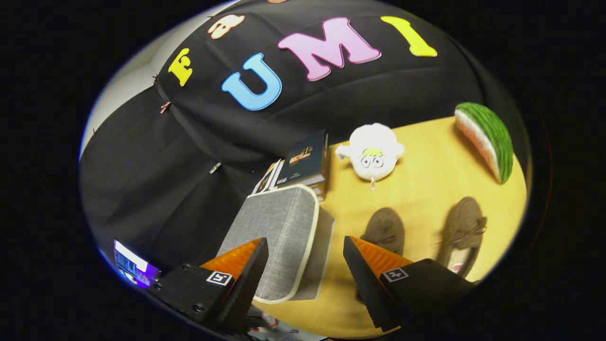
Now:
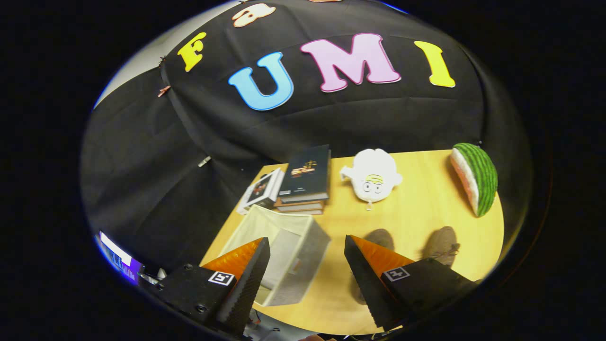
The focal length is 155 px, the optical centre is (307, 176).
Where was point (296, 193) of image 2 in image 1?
[292, 180]
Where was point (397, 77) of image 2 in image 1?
[378, 54]
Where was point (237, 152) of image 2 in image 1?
[244, 155]
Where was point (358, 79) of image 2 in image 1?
[340, 63]
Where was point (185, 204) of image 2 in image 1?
[200, 209]
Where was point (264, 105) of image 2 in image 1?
[259, 104]
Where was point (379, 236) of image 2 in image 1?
[384, 215]
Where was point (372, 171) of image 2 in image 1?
[370, 145]
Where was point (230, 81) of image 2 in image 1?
[223, 88]
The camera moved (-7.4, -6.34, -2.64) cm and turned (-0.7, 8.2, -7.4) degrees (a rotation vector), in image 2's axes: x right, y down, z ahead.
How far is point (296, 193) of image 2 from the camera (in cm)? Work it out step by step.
Same point in image 1: (292, 180)
Lens distortion: small
Without the rotation = (292, 180) rotated by (0.7, -8.2, 7.4) degrees = (269, 175)
Shift in x = 269 - 296 = -27 px
Pixels from centre = 269 - 307 = -38 px
Depth = (focal length * move right - pixels from centre * move ahead) / shift = (155 * (-7.4) - (-38) * (-2.64)) / (-27) = (-1147 - 100.32) / (-27) = -1247.32 / (-27) = 46.2 cm
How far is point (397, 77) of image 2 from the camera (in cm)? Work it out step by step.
Same point in image 1: (378, 54)
Lens distortion: too large to triangulate
Depth by eye ≈ 42.9 cm
